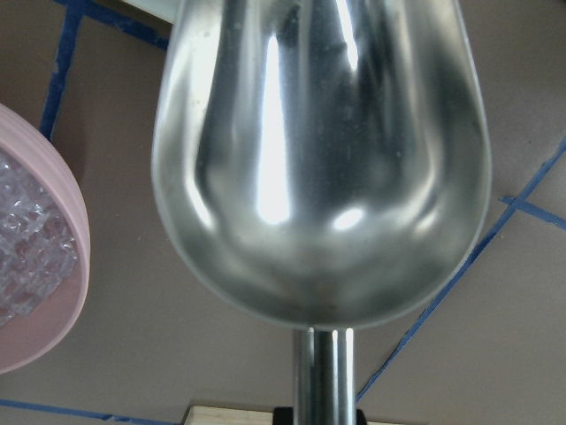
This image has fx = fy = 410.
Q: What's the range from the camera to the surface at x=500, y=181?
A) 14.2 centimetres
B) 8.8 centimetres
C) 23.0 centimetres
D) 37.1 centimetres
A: D) 37.1 centimetres
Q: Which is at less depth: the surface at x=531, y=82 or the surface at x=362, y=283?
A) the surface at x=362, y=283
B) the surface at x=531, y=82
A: A) the surface at x=362, y=283
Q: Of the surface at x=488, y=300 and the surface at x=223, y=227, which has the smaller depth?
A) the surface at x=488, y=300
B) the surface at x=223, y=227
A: B) the surface at x=223, y=227
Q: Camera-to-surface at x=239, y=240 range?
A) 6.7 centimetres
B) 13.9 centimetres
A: B) 13.9 centimetres
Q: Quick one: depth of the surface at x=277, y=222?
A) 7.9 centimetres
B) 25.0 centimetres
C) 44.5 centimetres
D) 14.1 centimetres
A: D) 14.1 centimetres
